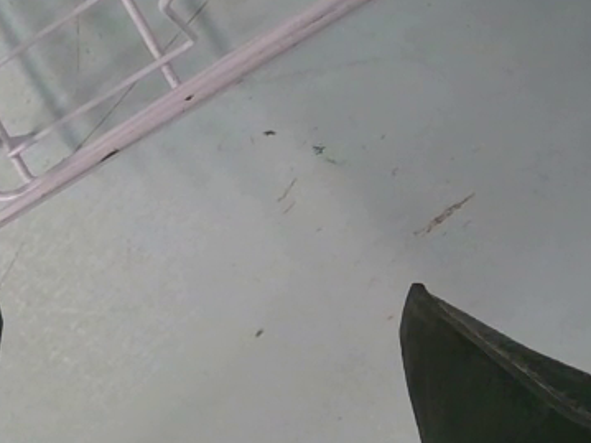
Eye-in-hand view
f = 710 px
pixel (41, 139) range from camera - 10.1 inches
pixel (502, 61) range from camera - 9.9 inches
pixel (540, 209) range from camera - 10.1 inches
pixel (84, 366) range from camera - 10.6 inches
pixel (504, 51) range from camera - 9.8 inches
pixel (30, 177) range from camera - 10.1 inches
pixel (443, 414) z distance from camera - 4.9 inches
straight-line distance pixel (443, 414) to pixel (540, 209) - 5.8 inches
